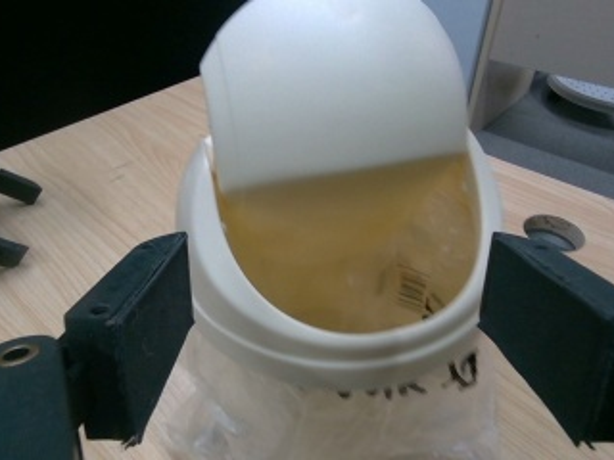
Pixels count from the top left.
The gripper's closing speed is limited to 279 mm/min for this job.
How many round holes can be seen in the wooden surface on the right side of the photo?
There is one round hole.
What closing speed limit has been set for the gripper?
The closing speed limit is 279 mm/min.
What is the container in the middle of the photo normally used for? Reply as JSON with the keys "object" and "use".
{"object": "small trash bin", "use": "holding rubbish until it is thrown out"}
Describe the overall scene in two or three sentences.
A small white bin with its swing lid tipped open stands on a light wood-grain surface, lined with a clear plastic bag. Dark gripper fingers sit on either side of it. A round hole in the surface is visible to the right.
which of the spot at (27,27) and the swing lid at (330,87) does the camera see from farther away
the spot at (27,27)
